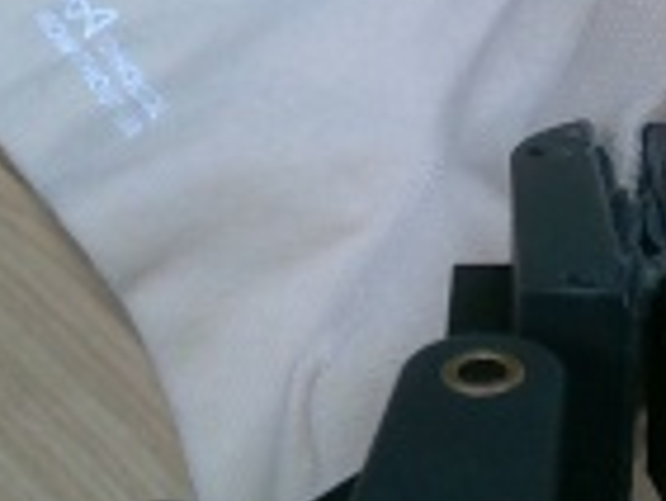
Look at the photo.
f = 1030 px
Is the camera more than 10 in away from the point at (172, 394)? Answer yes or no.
No.
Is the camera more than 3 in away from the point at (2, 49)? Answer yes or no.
Yes.
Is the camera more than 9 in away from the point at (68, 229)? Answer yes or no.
No.
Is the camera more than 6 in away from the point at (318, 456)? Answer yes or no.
No.
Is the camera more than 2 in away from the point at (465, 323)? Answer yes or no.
Yes.
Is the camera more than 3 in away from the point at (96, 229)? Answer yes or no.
Yes.
